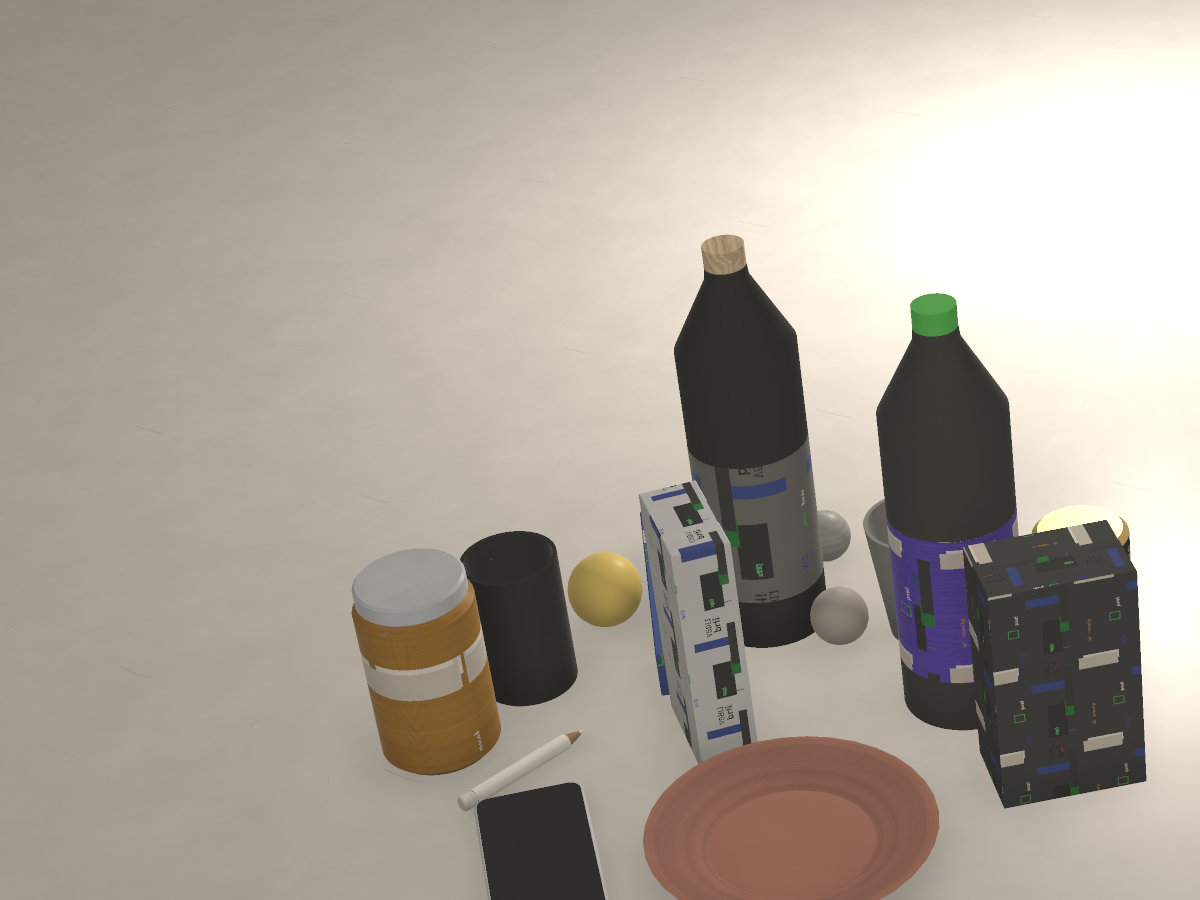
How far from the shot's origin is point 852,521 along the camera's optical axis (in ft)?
6.775

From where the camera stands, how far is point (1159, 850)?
1.675m

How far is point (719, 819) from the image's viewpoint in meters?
1.758

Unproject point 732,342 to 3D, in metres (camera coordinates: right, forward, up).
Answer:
(0.092, 1.815, 0.075)

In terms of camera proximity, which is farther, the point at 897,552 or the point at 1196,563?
the point at 1196,563

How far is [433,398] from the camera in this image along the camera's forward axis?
234.0cm

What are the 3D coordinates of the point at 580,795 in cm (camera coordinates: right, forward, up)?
(-1.3, 179.6, -23.7)

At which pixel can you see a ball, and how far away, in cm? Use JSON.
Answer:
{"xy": [605, 589], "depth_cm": 194.9}

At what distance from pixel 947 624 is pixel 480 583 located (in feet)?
1.099

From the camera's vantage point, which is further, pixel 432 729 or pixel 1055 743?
pixel 432 729

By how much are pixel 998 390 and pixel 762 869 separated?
35.0cm

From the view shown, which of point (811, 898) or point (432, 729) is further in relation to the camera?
point (432, 729)

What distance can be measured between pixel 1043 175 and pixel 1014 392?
42.8 centimetres

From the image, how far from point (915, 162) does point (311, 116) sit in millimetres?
732

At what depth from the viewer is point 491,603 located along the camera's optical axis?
6.131 feet

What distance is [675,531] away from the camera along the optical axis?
1.745 meters

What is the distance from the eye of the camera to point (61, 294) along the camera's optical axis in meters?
2.643

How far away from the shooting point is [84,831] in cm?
185.4

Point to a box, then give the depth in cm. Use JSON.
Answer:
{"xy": [698, 619], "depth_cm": 174.6}
